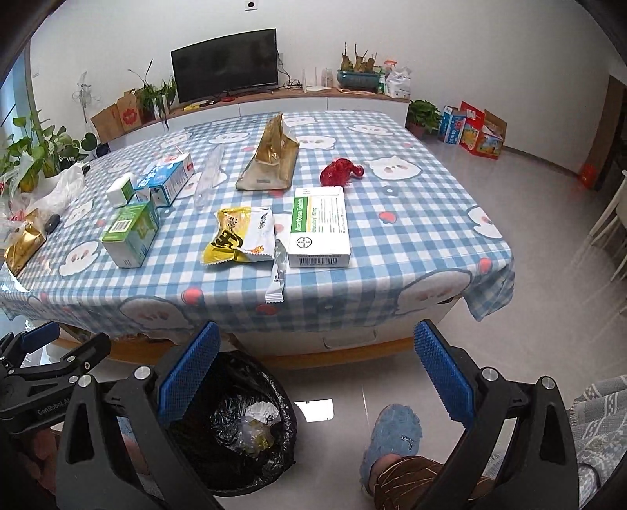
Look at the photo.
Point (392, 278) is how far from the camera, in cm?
About 24.1 centimeters
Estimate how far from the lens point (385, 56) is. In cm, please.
About 127.2 centimeters
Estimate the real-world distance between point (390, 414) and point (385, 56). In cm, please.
About 203.2 centimeters
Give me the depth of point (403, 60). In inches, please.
About 51.2 inches
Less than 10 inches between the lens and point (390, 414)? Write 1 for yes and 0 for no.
0
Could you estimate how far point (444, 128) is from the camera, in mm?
About 1654 millimeters
